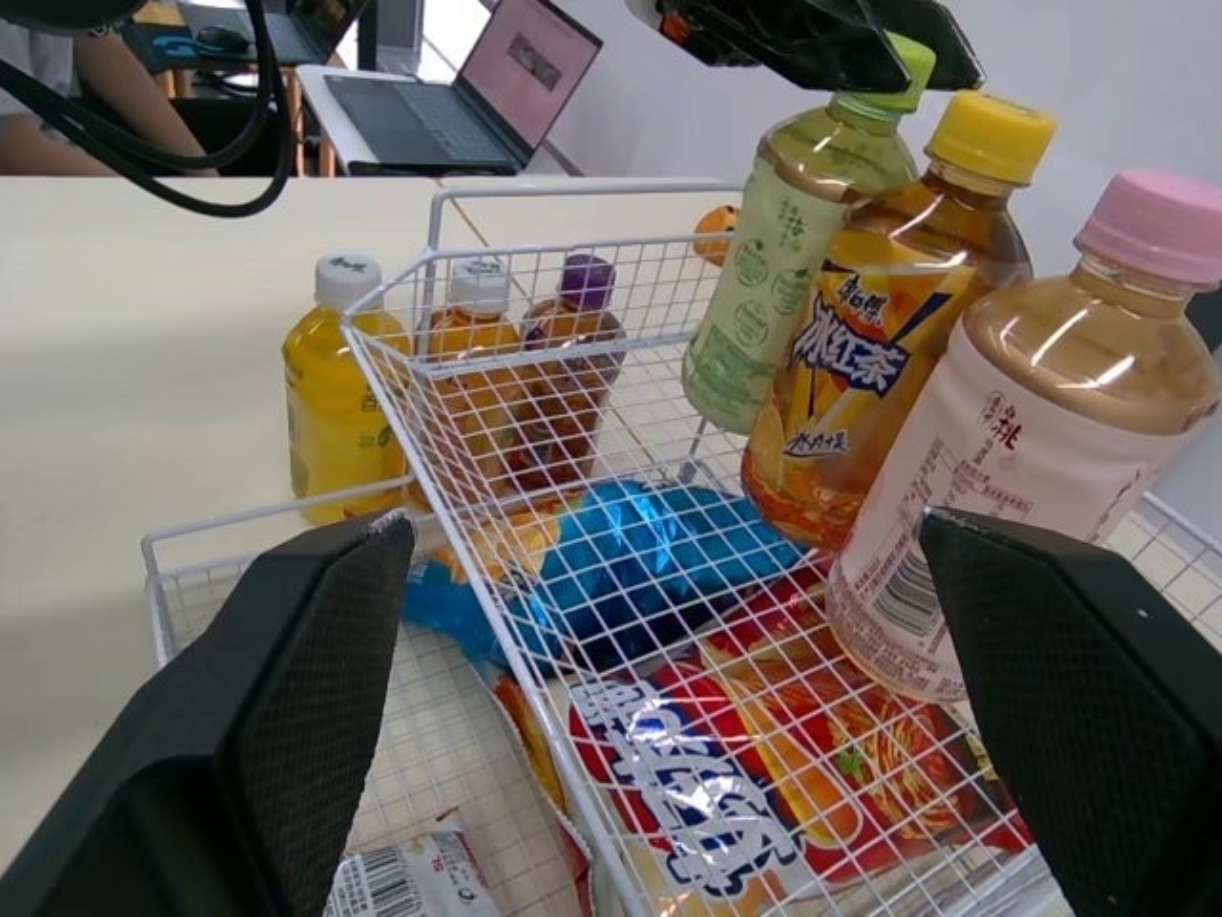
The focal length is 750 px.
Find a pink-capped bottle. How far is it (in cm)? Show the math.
Position in the image: (1075, 381)
Opposite edges: (949, 347), (1132, 507)
Apparent size = √((1132 − 949)² + (507 − 347)²) = 243 px
Real size ≈ 5.9 cm
Distance from the camera = focal length × real size / apparent size = 750 × 5.9 / 243 = 18.2 cm
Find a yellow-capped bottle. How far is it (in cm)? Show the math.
Position in the image: (923, 249)
Opposite edges: (756, 506), (1033, 110)
Apparent size = √((1033 − 756)² + (506 − 110)²) = 483 px
Real size ≈ 15.0 cm
Distance from the camera = focal length × real size / apparent size = 750 × 15.0 / 483 = 23.3 cm
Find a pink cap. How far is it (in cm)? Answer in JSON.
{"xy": [1156, 220], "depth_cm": 16.0}
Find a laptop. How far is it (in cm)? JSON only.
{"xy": [485, 123], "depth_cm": 121.1}
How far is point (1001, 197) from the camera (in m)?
0.208
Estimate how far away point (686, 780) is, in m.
0.263
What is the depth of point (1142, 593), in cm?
7.1
